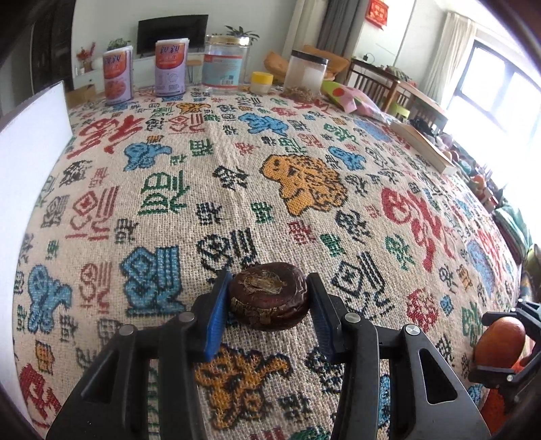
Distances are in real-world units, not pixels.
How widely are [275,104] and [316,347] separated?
15.61 inches

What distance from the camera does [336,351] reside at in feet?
0.208

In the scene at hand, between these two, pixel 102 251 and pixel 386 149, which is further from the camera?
pixel 386 149

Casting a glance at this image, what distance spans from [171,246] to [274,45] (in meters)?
3.004

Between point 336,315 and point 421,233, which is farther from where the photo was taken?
point 421,233

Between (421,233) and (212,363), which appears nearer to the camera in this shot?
(212,363)

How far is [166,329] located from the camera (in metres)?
0.067

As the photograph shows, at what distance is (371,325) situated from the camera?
2.77 inches

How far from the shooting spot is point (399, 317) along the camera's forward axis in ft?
0.424

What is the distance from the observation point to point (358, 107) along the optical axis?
1.375 ft

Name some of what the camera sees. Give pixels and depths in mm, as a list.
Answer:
- dark fruit [269, 294]: 97 mm

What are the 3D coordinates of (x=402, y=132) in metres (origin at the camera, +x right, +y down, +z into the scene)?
(0.365, -0.248, 0.440)

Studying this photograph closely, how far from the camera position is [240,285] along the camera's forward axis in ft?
0.332

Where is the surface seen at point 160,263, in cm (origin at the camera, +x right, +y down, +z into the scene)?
(-7.2, 2.6, 12.4)

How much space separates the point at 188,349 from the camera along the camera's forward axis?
6.2cm

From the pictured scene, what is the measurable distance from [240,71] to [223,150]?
0.247 m

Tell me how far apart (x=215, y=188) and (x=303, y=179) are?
0.089 metres

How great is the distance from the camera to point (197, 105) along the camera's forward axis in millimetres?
298
